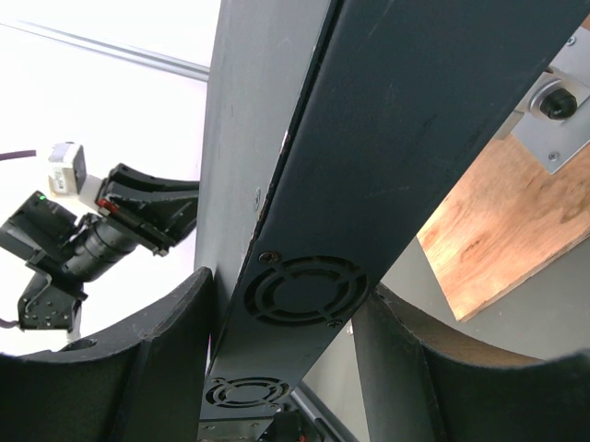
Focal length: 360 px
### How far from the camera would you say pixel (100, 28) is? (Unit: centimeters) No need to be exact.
83

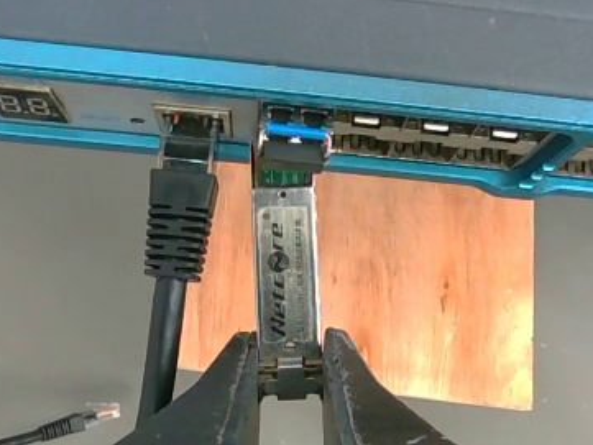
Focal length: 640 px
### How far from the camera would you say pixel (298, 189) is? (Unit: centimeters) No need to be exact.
14

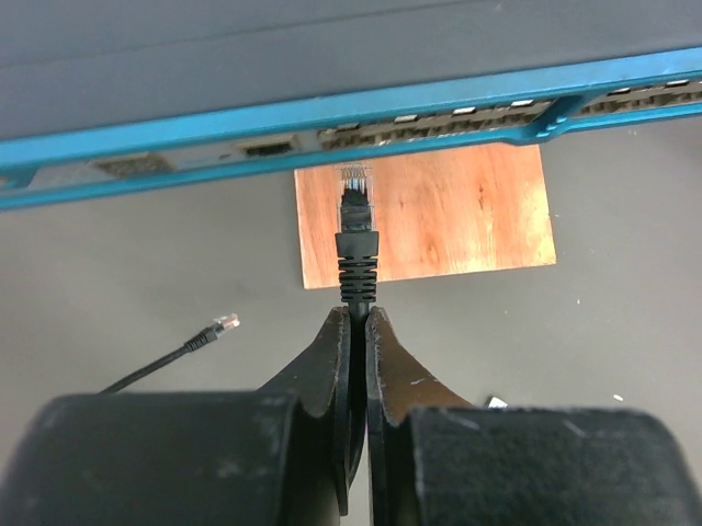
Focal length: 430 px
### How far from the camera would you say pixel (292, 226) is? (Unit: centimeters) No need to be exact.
38

